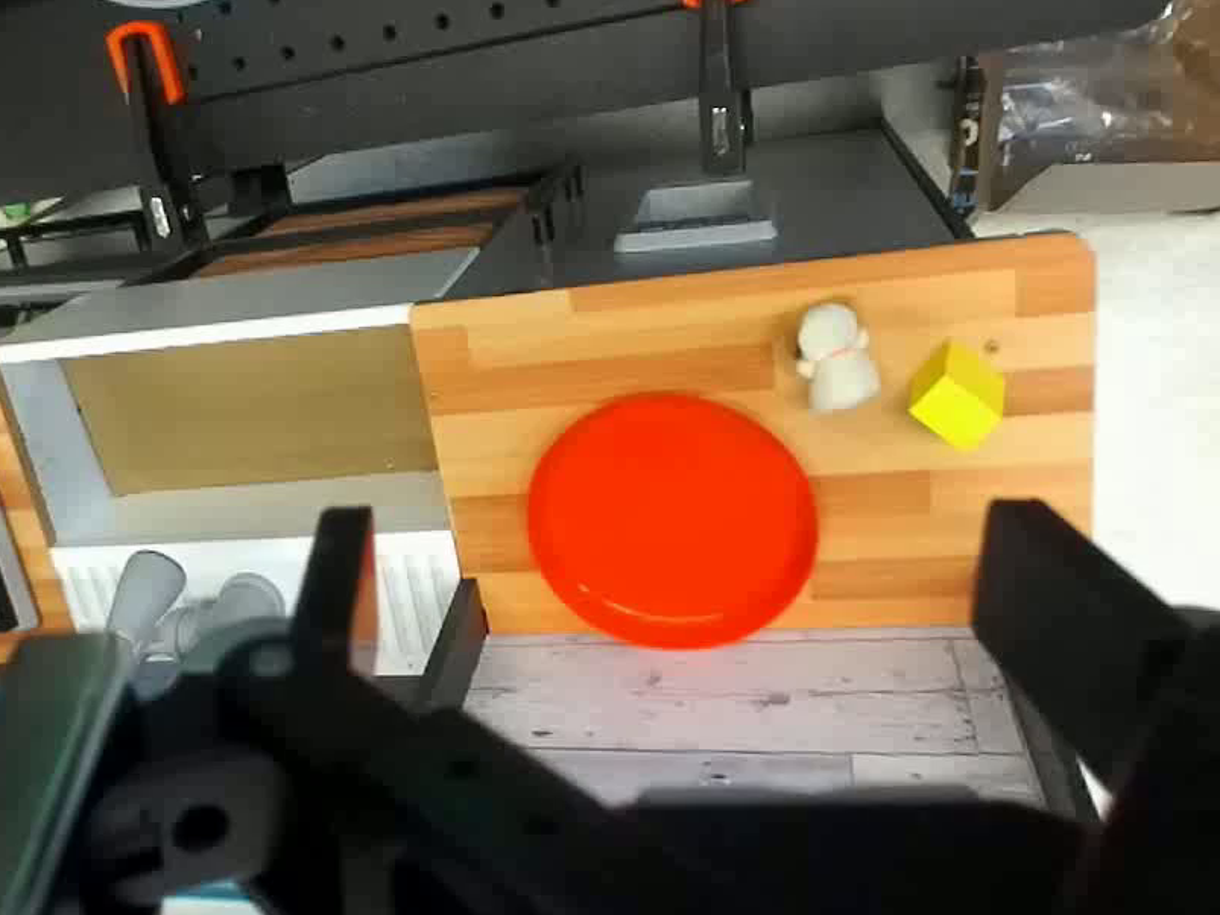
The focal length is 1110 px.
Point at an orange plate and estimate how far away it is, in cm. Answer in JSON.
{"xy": [670, 506], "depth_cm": 72.5}
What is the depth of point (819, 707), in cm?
69.0
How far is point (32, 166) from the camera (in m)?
0.60
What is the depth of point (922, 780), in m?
0.62
